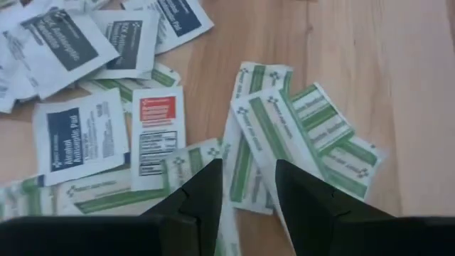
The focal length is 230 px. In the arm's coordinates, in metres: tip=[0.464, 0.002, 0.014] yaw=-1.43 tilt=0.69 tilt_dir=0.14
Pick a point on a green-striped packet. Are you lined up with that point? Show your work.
Green-striped packet: pixel (183, 163)
Spot straight below the gripper: (247, 173)
Gap right in the image ≈ -0.036 m
Gap up in the image ≈ 0.005 m
Image right, in the arm's axes = (cos(yaw), sin(yaw)) = (cos(-1.43), sin(-1.43)) = (0.140, -0.990)
Image up, in the arm's axes = (-sin(yaw), cos(yaw)) = (0.990, 0.140)
Move = gap right · image right + gap up · image up = -0.036 · (0.140, -0.990) + 0.005 · (0.990, 0.140) = (0.000, 0.036) m
New position = tip + move = (0.464, 0.002) + (0.000, 0.036) = (0.464, 0.038) m
Length of the move = √(0.000² + 0.036²) = 0.036 m
Lined up (within 0.02 m)? 0.036 ≥ 0.02, so no
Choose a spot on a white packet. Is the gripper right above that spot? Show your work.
White packet: pixel (79, 128)
Spot straight below the gripper: (247, 173)
Gap right in the image ≈ -0.099 m
Gap up in the image ≈ 0.026 m
Image right, in the arm's axes = (cos(yaw), sin(yaw)) = (cos(-1.43), sin(-1.43)) = (0.140, -0.990)
Image up, in the arm's axes = (-sin(yaw), cos(yaw)) = (0.990, 0.140)
Move = gap right · image right + gap up · image up = -0.099 · (0.140, -0.990) + 0.026 · (0.990, 0.140) = (0.012, 0.102) m
New position = tip + move = (0.464, 0.002) + (0.012, 0.102) = (0.476, 0.104) m
Length of the move = √(0.012² + 0.102²) = 0.103 m
Lined up (within 0.02 m)? 0.103 ≥ 0.02, so no
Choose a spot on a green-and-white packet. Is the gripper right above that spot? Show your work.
Green-and-white packet: pixel (259, 77)
Spot straight below the gripper: (247, 173)
Gap right in the image ≈ 0.010 m
Gap up in the image ≈ 0.060 m
Image right, in the arm's axes = (cos(yaw), sin(yaw)) = (cos(-1.43), sin(-1.43)) = (0.140, -0.990)
Image up, in the arm's axes = (-sin(yaw), cos(yaw)) = (0.990, 0.140)
Move = gap right · image right + gap up · image up = 0.010 · (0.140, -0.990) + 0.060 · (0.990, 0.140) = (0.061, -0.001) m
New position = tip + move = (0.464, 0.002) + (0.061, -0.001) = (0.525, 0.001) m
Length of the move = √(0.061² + (-0.001)²) = 0.061 m
Lined up (within 0.02 m)? 0.061 ≥ 0.02, so no
